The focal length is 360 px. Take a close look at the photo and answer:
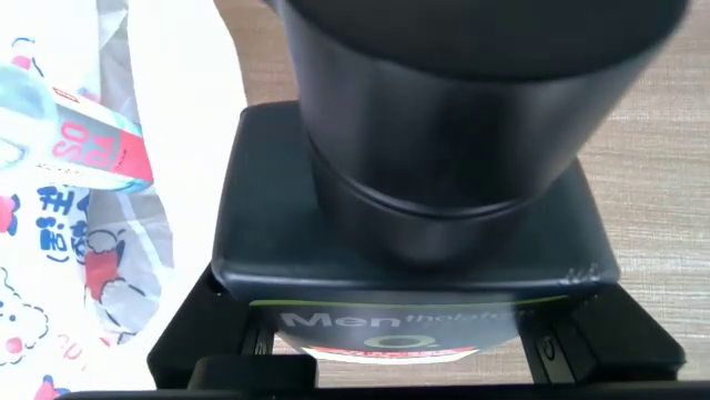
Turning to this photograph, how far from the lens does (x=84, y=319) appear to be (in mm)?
295

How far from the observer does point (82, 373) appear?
278 mm

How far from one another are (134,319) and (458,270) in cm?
33.3

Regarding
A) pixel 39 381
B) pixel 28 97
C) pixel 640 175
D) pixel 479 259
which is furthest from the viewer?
pixel 640 175

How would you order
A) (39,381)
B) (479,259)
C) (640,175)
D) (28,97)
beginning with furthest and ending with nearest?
(640,175) → (39,381) → (28,97) → (479,259)

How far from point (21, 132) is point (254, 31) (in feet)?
0.729

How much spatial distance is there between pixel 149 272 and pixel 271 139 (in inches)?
11.55

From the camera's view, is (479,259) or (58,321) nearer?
(479,259)

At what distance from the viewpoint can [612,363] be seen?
69mm

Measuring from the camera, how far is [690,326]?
0.324m

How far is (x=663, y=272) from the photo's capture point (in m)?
0.328

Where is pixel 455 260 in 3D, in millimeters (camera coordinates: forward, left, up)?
(68, -19, -12)

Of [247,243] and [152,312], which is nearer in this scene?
[247,243]

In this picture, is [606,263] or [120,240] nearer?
[606,263]

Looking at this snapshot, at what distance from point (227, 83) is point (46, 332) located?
0.240m

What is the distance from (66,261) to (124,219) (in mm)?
52

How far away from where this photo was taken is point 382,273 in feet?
0.231

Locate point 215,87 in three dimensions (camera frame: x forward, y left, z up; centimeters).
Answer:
(31.0, 11.8, 9.5)

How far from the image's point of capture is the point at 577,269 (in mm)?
71

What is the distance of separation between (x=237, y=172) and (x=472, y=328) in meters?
0.069

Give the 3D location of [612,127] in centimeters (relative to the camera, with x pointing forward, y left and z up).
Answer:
(33.9, -24.2, 6.7)

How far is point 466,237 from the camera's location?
0.199 ft

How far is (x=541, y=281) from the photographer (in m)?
0.070
